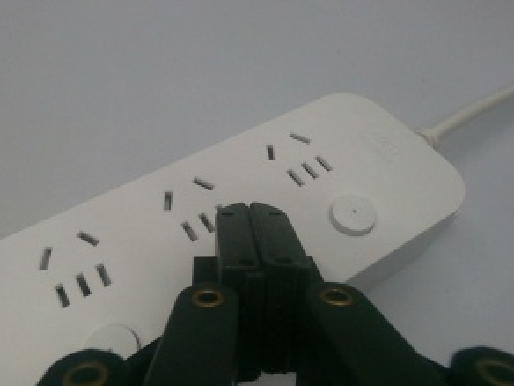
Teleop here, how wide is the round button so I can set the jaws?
15 mm
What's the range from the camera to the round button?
123 mm
